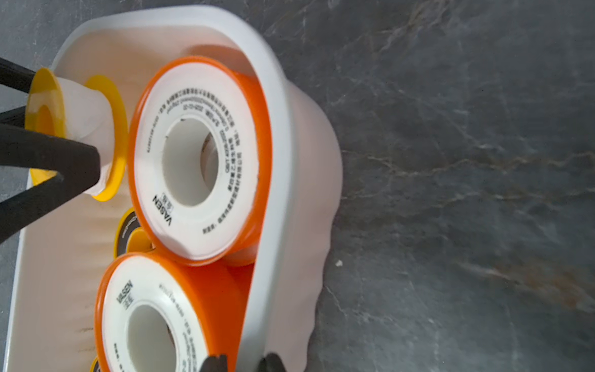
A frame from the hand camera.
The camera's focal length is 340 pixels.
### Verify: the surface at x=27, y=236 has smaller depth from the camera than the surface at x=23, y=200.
no

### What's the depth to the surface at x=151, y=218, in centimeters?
13.3

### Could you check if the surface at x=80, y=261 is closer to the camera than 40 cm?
yes

